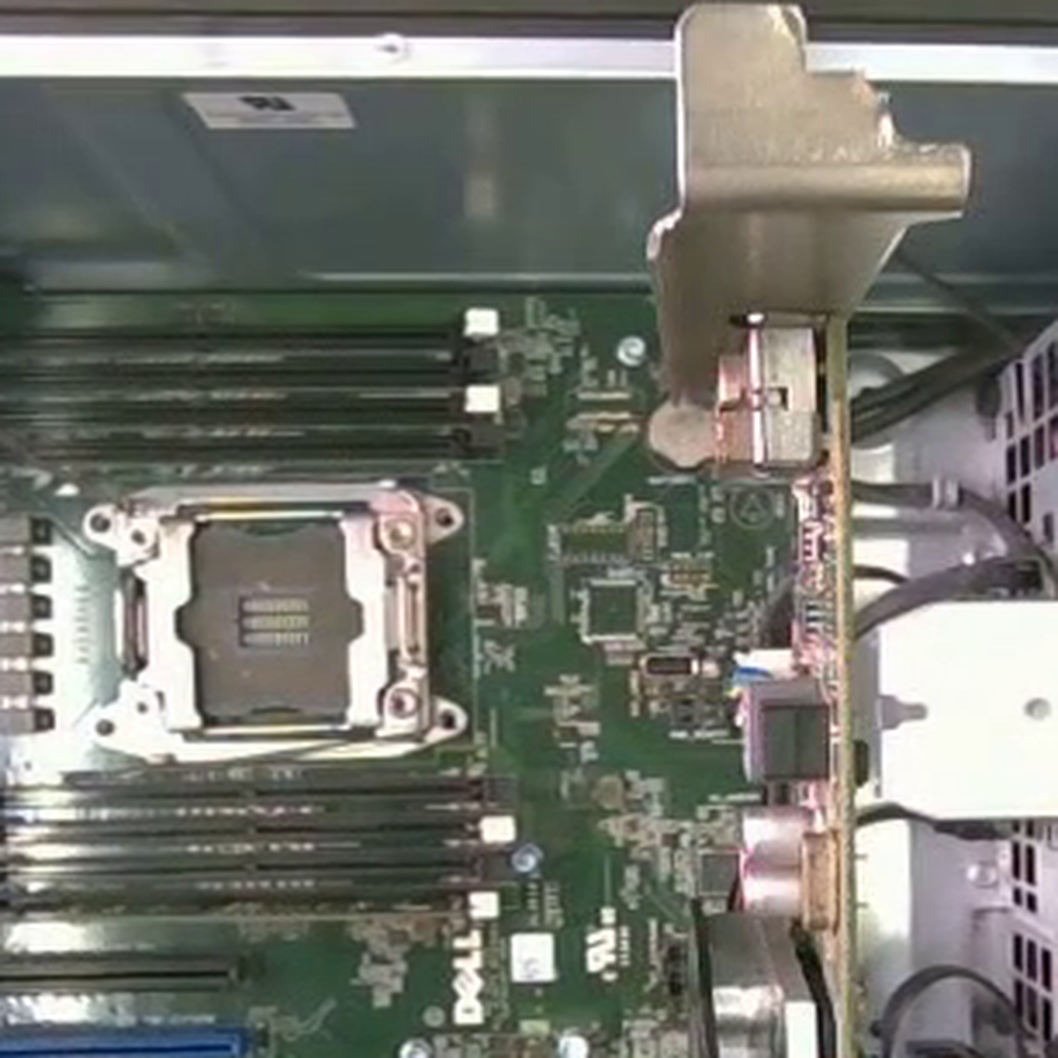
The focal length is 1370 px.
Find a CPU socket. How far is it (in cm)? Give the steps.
Location: (271, 596)
Edges: (120, 625), (428, 620)
Size in pixels = √((428 - 120)² + (625 - 620)²) = 308 px
True size ≈ 8.3 cm
Depth = focal length × true size / size in pixels = 1370 × 8.3 / 308 = 36.9 cm
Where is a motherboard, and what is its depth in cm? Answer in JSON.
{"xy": [240, 786], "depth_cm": 37.2}
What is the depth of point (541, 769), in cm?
37.9
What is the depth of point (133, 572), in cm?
36.9
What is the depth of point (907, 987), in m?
0.37
